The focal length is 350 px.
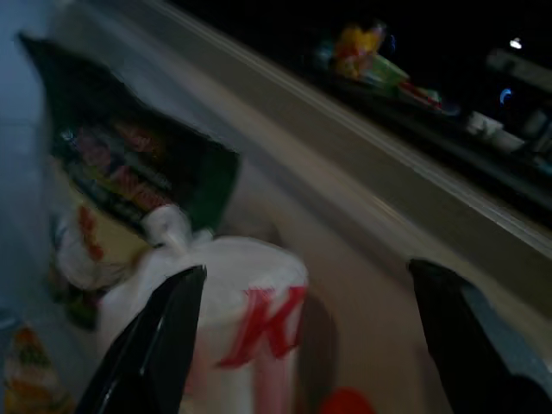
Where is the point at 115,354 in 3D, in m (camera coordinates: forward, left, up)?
(0.070, 0.032, -0.031)

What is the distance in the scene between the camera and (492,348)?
6.9 centimetres

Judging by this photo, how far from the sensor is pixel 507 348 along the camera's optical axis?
69 mm

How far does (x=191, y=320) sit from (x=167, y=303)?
0.019m

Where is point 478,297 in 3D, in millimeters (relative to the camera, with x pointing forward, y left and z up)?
(81, -47, -22)

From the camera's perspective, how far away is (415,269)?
10.2 centimetres

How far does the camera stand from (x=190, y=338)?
3.79 inches

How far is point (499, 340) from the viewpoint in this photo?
0.070 meters

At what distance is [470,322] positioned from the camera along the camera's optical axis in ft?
0.247

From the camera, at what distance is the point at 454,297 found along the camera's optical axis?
0.081 m

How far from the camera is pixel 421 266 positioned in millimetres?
100

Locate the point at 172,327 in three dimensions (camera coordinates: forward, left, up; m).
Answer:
(0.082, 0.024, -0.030)

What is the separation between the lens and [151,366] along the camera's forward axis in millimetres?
69
